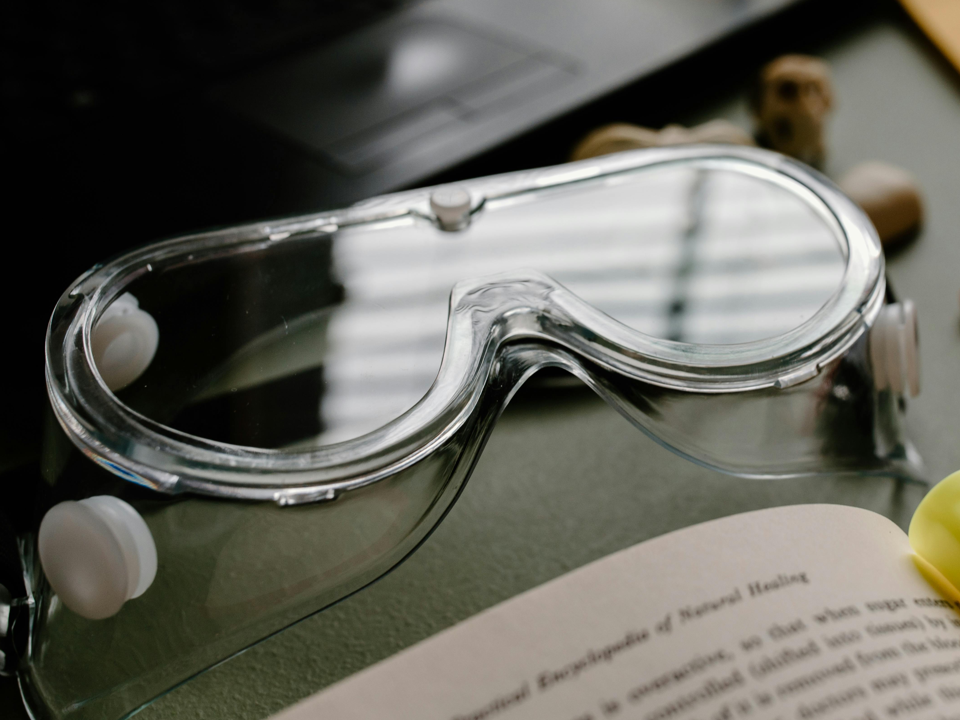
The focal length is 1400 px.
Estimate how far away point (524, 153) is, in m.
0.349
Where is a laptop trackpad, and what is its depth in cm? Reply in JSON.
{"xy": [392, 88], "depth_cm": 36.7}
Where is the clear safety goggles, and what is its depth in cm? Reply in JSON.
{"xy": [409, 381], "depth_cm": 25.7}
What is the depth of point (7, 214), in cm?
32.3
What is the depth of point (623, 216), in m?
0.291
